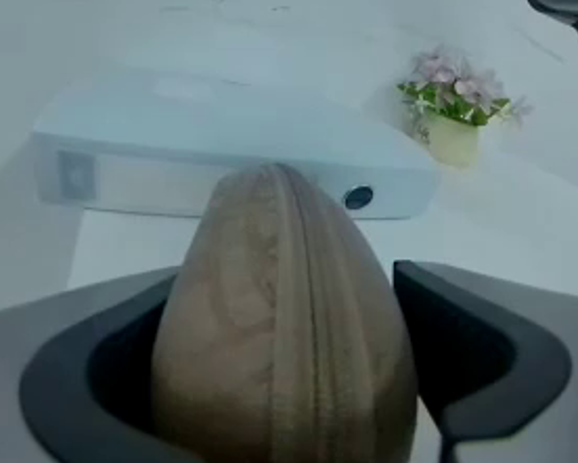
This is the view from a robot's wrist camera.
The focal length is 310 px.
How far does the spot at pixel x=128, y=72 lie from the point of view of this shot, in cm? It's about 33.0 cm away.
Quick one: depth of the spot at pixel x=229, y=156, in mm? Maybe 196 mm.
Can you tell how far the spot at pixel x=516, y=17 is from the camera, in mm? Looks like 523 mm.
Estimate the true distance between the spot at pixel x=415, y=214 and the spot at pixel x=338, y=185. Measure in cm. Estimated: 10.4 cm.
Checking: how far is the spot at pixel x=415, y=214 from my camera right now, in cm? The spot at pixel x=415, y=214 sits about 29.7 cm away.
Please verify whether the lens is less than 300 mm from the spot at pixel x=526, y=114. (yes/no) No
